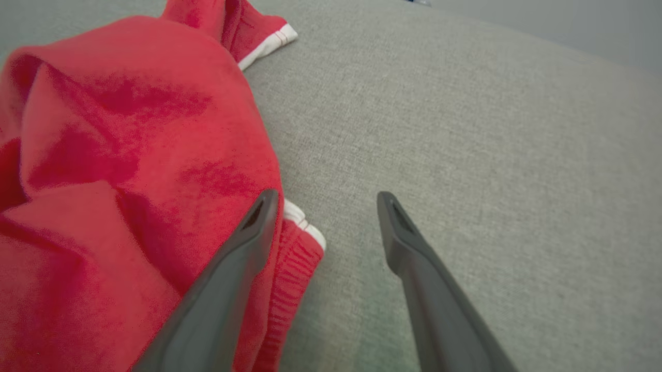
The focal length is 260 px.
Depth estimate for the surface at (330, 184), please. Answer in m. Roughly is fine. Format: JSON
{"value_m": 0.14}
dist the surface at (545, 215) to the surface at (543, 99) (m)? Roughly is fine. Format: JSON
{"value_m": 0.10}
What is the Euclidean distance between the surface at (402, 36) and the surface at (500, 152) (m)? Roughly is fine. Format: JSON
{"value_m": 0.12}
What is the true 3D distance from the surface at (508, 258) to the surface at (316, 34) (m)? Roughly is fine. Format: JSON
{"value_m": 0.20}
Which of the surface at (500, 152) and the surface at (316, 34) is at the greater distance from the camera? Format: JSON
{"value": "surface at (316, 34)"}
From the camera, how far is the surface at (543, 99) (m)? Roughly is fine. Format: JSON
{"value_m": 0.18}
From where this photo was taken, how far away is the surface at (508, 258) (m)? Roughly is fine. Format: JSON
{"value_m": 0.12}
